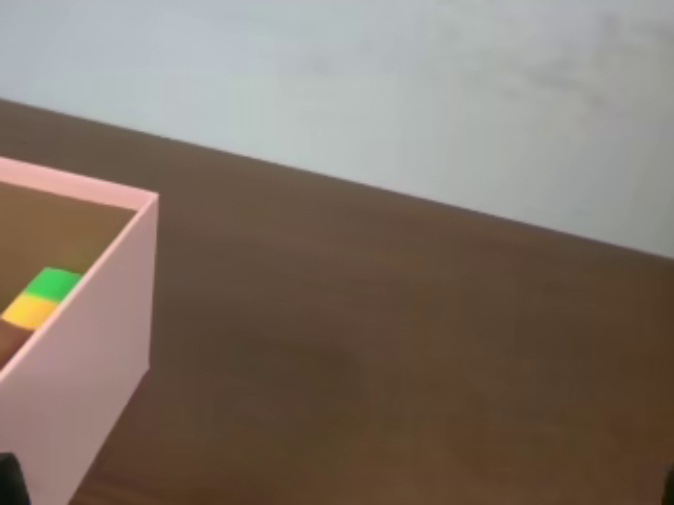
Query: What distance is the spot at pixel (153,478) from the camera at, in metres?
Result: 0.302 m
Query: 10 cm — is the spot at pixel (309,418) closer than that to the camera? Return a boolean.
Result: false
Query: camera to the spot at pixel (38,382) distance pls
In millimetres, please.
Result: 224 mm
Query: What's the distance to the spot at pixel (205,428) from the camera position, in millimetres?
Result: 334 mm
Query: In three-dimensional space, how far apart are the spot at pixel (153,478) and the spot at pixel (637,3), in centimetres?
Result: 48.5 cm
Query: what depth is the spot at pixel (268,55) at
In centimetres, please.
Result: 58.5 cm
